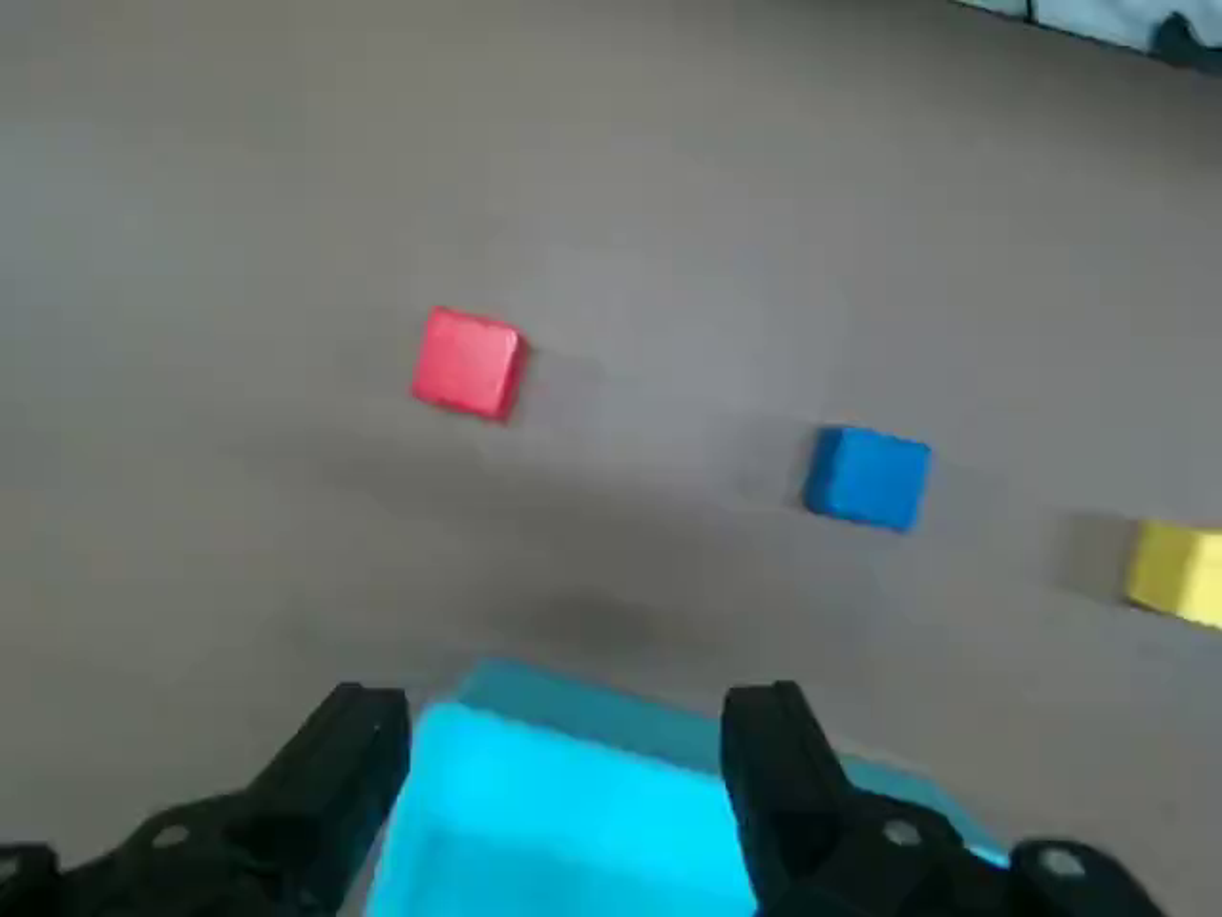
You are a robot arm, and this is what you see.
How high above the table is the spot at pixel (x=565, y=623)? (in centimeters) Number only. 0.0
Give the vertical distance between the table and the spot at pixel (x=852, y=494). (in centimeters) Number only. 5.3
